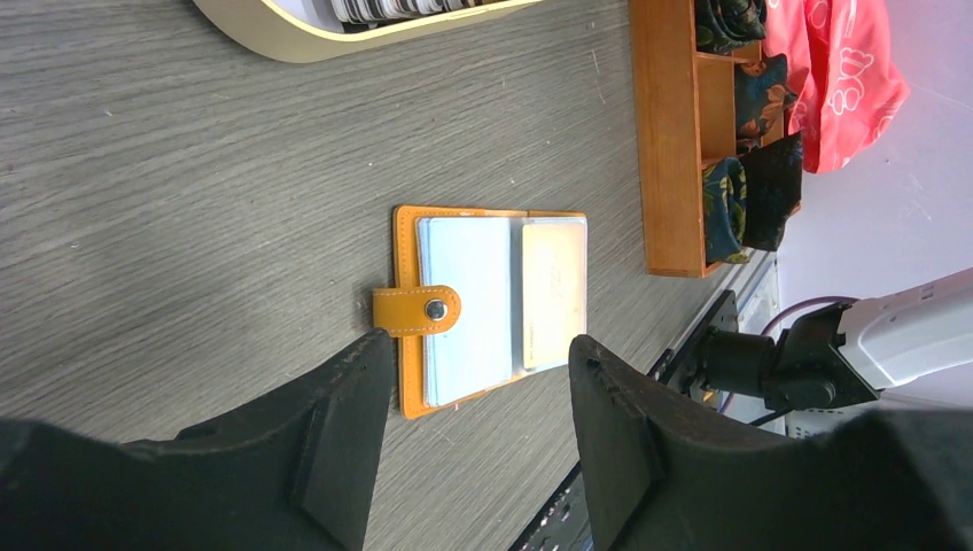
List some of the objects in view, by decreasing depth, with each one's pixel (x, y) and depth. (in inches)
- red fabric: [842, 72], 20.0 in
- dark patterned fabric pouch: [762, 95], 17.0 in
- dark patterned fabric pouch: [773, 172], 16.1 in
- dark patterned fabric pouch: [724, 183], 14.8 in
- wooden shelf organizer: [684, 95], 14.6 in
- orange leather notepad holder: [398, 310], 8.5 in
- beige oval box: [270, 30], 6.2 in

